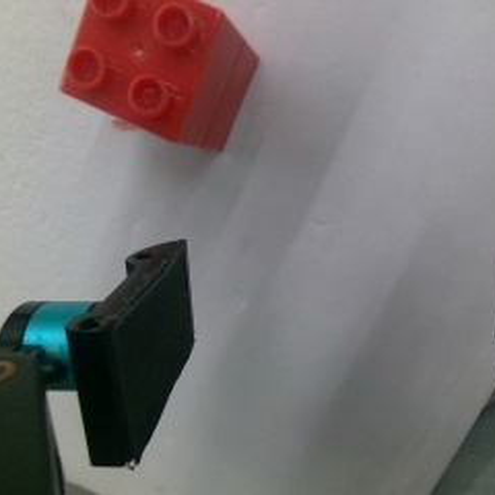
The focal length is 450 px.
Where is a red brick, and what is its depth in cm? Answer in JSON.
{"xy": [163, 71], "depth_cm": 10.1}
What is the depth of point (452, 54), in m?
0.127
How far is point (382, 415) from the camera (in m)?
0.145
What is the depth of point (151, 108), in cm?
10.2
